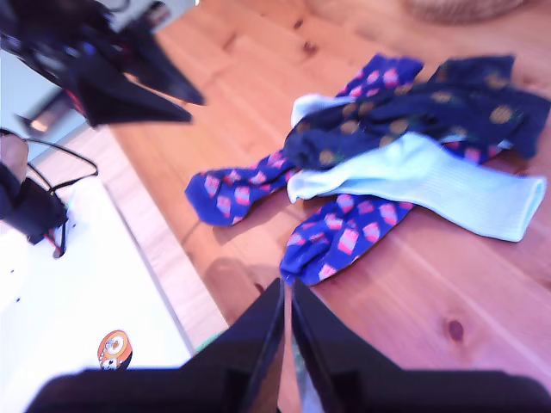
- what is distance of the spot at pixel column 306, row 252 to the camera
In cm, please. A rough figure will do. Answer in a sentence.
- Its depth is about 37 centimeters.
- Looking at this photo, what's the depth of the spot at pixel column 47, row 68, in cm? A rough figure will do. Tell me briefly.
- Roughly 30 centimeters from the viewpoint.
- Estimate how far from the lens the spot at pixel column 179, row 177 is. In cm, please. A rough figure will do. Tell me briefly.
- Roughly 52 centimeters.
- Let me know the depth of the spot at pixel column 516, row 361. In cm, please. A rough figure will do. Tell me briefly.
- Close to 29 centimeters.
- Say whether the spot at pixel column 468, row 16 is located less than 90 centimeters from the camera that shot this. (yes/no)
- Yes
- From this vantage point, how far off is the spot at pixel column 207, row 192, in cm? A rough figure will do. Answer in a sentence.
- I'd estimate 42 centimeters.
